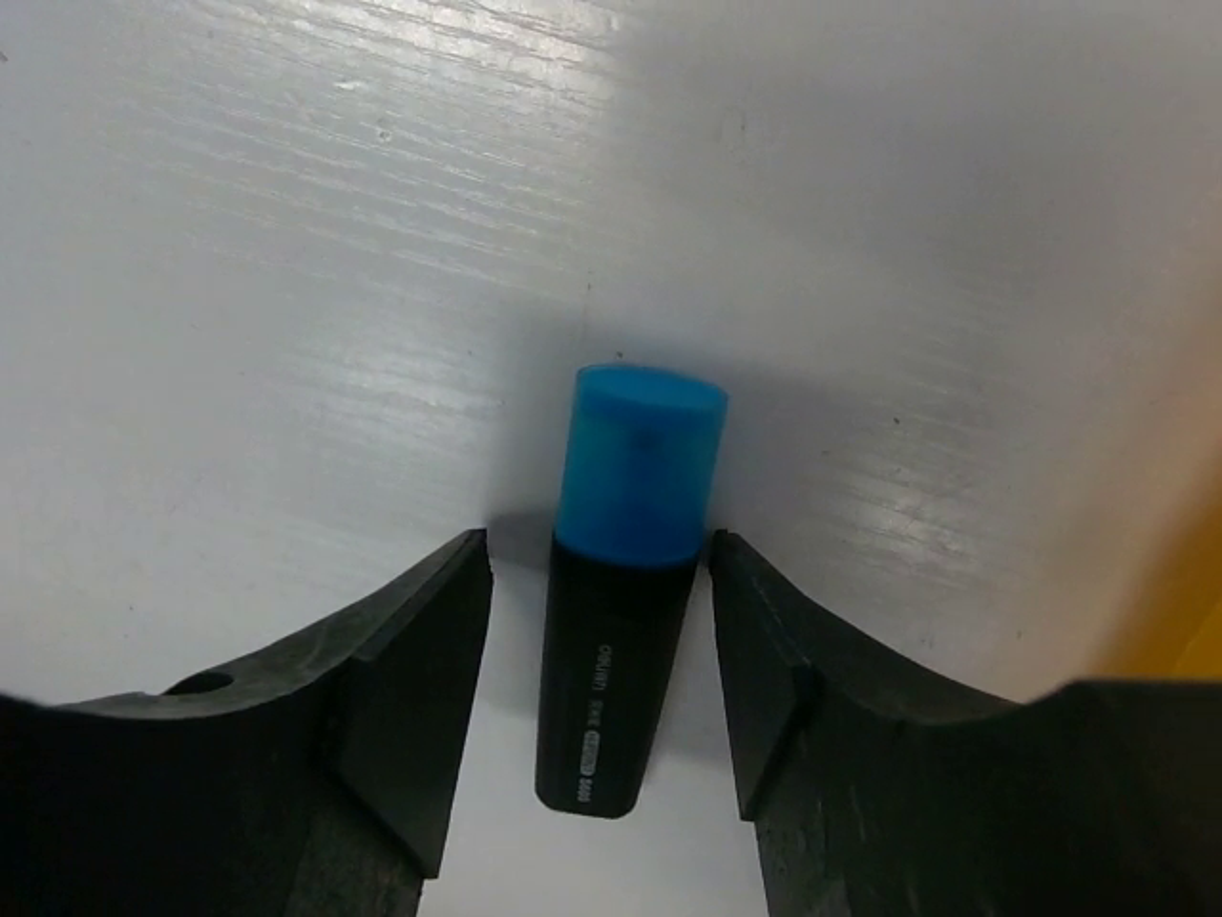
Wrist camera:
the blue cap width across - 1.0 in
